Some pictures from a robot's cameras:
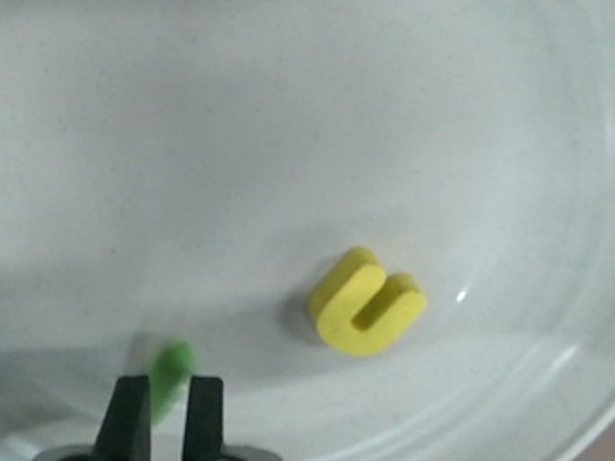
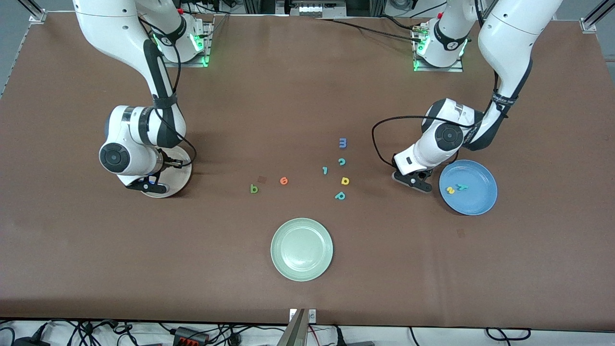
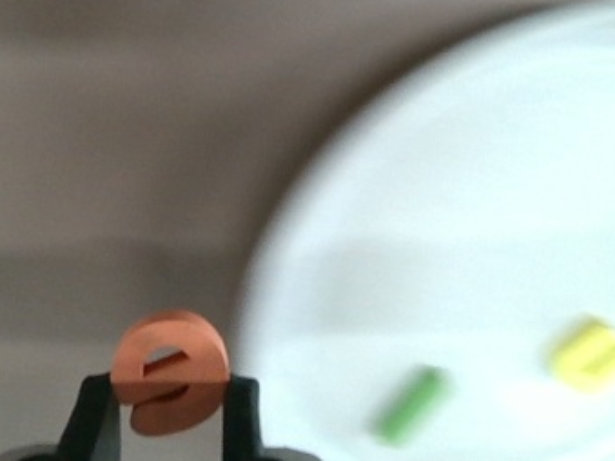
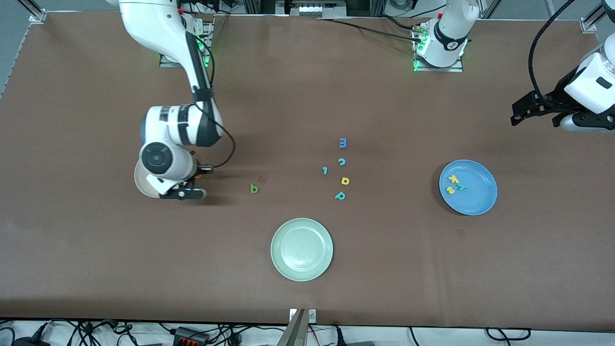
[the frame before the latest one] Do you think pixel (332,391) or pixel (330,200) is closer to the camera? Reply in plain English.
Pixel (330,200) is closer to the camera.

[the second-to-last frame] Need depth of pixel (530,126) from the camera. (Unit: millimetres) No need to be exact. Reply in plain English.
211mm from the camera.

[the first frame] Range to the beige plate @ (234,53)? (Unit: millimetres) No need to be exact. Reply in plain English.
The beige plate @ (234,53) sits about 143mm away.

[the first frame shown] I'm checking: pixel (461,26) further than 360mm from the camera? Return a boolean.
false

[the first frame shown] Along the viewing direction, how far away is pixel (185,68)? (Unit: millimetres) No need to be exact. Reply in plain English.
I'd estimate 142mm.

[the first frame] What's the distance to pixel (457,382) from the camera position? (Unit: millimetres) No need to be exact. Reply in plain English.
Pixel (457,382) sits about 199mm away.

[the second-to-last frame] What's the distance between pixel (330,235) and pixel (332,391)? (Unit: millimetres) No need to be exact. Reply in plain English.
About 59mm.

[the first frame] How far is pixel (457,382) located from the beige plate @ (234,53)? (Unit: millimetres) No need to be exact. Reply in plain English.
About 110mm, straight-line.

